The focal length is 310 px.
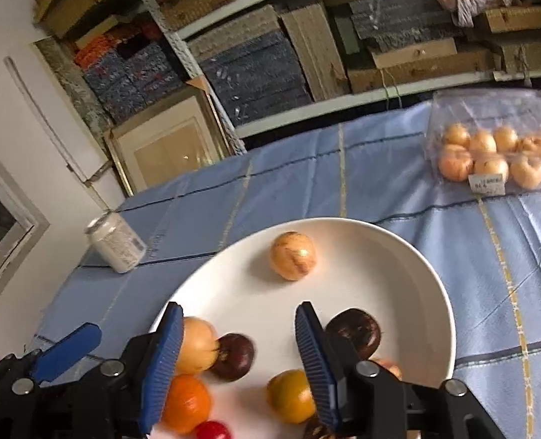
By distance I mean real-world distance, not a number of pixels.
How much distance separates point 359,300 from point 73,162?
151.0cm

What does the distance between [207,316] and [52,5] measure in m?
1.72

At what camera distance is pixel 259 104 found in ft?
4.14

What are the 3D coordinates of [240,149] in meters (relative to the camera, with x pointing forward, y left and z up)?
(1.376, 0.134, 0.323)

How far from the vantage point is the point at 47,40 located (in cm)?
108.5

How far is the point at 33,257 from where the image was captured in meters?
1.01

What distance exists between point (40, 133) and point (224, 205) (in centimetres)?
126.7

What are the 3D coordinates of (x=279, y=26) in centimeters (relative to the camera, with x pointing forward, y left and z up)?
(102.5, -5.3, 75.1)

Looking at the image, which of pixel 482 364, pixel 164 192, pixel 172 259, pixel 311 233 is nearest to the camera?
pixel 482 364

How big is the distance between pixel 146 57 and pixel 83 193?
0.74m

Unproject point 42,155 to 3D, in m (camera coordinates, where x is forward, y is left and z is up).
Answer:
(1.127, 1.052, 0.319)

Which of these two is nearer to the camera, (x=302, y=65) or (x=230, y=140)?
(x=302, y=65)

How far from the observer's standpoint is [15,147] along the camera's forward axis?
1000 mm

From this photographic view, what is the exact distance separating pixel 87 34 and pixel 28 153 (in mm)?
698

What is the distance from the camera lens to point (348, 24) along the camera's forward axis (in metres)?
1.02

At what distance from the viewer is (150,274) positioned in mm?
400

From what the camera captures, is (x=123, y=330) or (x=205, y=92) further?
(x=205, y=92)

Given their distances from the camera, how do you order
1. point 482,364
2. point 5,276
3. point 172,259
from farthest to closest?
point 5,276 → point 172,259 → point 482,364

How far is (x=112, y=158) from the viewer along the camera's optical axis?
147.4 centimetres

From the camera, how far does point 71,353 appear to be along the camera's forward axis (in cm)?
15.3

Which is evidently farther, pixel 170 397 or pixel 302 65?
pixel 302 65

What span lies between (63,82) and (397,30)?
155.4cm

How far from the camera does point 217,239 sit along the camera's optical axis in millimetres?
398
